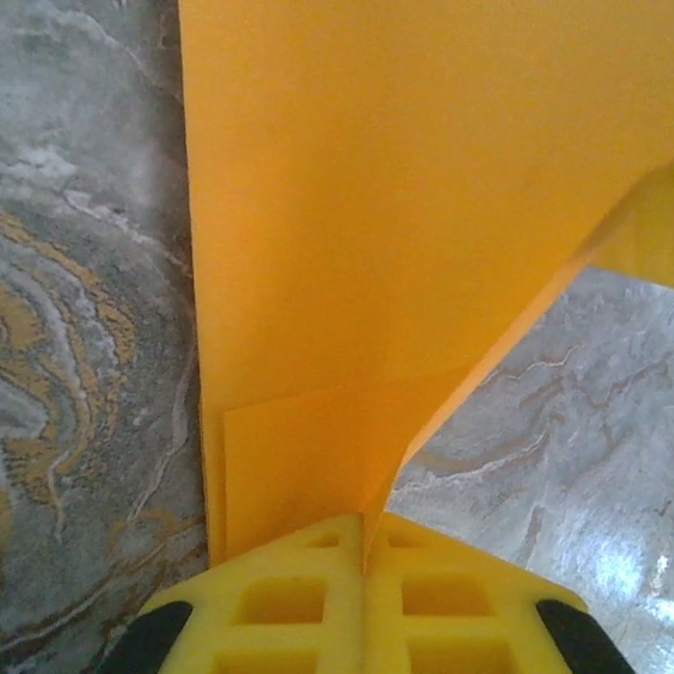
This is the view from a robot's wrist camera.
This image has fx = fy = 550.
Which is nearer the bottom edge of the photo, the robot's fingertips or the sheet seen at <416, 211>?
The robot's fingertips are nearer the bottom of the photo than the sheet seen at <416, 211>.
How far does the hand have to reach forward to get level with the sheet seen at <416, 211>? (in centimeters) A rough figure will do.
Still 2 cm.
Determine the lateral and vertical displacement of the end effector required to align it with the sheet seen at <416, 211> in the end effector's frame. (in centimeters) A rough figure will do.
It's 1 cm to the right and 5 cm up in the gripper's frame.
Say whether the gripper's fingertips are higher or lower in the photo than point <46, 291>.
The gripper's fingertips are lower in the photo.
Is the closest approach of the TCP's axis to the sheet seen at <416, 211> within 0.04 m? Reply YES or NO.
NO
